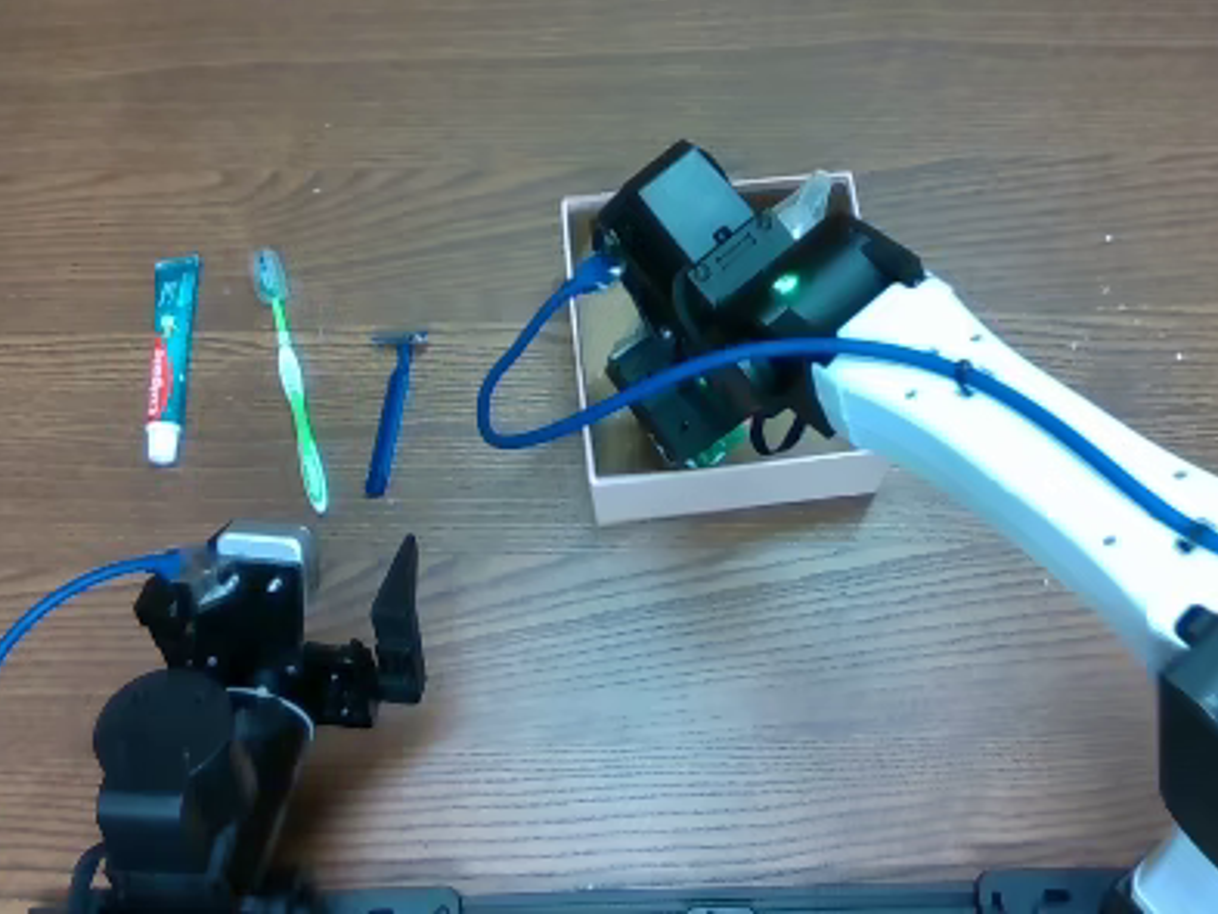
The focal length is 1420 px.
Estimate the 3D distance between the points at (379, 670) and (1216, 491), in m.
0.436
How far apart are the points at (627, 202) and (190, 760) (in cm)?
30.3
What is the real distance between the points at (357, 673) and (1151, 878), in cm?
38.9
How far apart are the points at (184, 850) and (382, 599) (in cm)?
16.8
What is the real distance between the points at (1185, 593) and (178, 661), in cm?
41.4
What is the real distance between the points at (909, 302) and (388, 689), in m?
0.362
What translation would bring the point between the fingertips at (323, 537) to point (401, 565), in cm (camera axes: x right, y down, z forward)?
5.0, 1.0, -3.8
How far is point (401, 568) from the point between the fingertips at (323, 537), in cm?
6.6
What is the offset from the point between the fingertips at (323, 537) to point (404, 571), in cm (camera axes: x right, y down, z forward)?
5.2, 1.3, -4.0
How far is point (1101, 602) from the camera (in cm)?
49.0
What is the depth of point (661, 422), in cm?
73.9
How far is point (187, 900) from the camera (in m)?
0.615
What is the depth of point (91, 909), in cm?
61.6
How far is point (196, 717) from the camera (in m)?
0.595
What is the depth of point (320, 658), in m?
0.695
